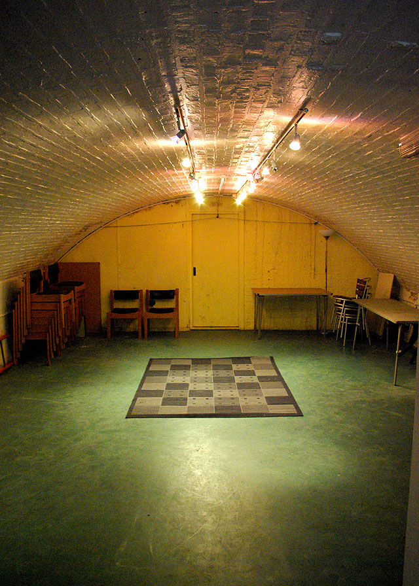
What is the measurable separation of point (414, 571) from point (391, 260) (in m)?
6.31

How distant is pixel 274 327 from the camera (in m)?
9.52

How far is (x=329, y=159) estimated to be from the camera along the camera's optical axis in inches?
176

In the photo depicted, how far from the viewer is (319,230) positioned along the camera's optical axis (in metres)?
9.33

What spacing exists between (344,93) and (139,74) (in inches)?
51.7

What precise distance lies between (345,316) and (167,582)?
642 cm

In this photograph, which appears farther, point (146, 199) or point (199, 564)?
point (146, 199)

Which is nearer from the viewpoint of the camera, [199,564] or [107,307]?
[199,564]

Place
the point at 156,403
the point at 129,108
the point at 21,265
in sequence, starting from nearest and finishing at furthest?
1. the point at 129,108
2. the point at 156,403
3. the point at 21,265

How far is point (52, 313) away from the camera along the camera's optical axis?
278 inches

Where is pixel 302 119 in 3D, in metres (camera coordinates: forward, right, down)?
(3.49, 0.74, -1.38)

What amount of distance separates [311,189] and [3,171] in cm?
432

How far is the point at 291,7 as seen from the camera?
1.92 metres

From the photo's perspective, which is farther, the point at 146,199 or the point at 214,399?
the point at 146,199

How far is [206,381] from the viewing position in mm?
6023

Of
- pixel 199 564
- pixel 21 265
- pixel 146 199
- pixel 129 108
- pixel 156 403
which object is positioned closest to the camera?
pixel 199 564

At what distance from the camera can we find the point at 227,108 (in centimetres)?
342

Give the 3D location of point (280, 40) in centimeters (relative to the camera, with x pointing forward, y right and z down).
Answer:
(225, 37, -130)

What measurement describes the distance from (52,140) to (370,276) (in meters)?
7.63

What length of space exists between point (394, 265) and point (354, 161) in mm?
4027

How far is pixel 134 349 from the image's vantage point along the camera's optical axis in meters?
7.84

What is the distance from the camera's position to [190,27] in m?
2.10

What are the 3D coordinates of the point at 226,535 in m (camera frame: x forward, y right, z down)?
(2.90, 0.11, 1.61)
